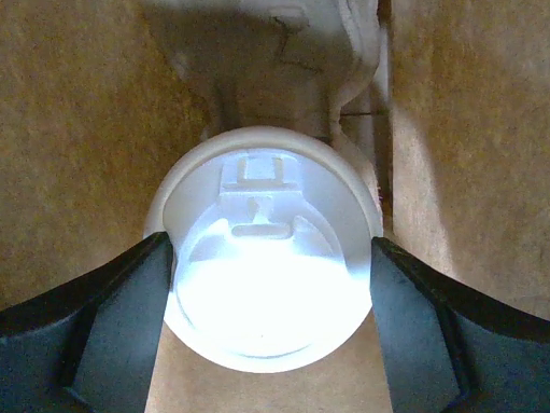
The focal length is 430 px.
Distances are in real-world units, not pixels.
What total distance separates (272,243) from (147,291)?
0.043m

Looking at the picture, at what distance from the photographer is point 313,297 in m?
0.132

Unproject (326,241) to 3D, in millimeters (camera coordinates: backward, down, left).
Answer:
(-131, 11, -16)

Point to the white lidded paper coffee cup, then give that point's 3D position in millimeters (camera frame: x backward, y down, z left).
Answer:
[264, 277], at (-131, 22, 3)

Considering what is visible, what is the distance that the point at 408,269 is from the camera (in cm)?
10.5

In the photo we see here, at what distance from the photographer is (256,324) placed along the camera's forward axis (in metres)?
0.135

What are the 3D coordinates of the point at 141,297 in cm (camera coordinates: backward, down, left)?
(-9.4, 2.0, 2.9)

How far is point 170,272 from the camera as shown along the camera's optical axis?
0.125 meters

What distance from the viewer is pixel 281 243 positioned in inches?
5.10

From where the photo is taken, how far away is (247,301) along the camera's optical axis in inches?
5.21

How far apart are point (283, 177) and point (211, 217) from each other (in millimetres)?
25

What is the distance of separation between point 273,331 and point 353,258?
0.034 meters

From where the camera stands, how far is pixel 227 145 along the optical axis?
0.129 meters

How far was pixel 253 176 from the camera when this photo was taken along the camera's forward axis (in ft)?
0.425
